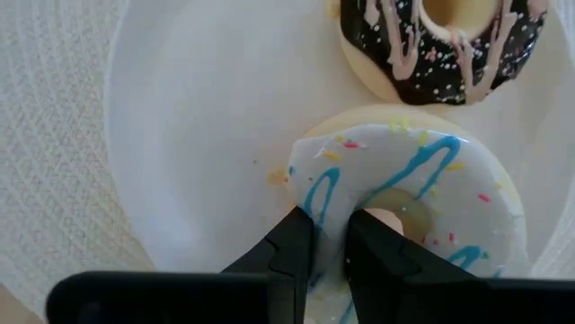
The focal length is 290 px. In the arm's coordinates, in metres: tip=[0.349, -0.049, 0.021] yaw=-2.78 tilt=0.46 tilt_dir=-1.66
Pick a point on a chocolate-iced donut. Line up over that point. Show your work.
Chocolate-iced donut: at (441, 45)
Spot straight below the gripper: (304, 211)
Offset right in the image ≈ 0.044 m
Offset up in the image ≈ 0.062 m
Image right, in the arm's axes = (cos(yaw), sin(yaw)) = (cos(-2.78), sin(-2.78)) = (-0.935, -0.354)
Image up, in the arm's axes = (-sin(yaw), cos(yaw)) = (0.354, -0.935)
Move = offset right × image right + offset up × image up = 0.044 × (-0.935, -0.354) + 0.062 × (0.354, -0.935) = (-0.019, -0.074) m
New position = tip + move = (0.349, -0.049) + (-0.019, -0.074) = (0.330, -0.123) m
Length of the move = √((-0.019)² + (-0.074)²) = 0.076 m
Lined up before moving (within 0.02 m)? 0.076 ≥ 0.02, so no
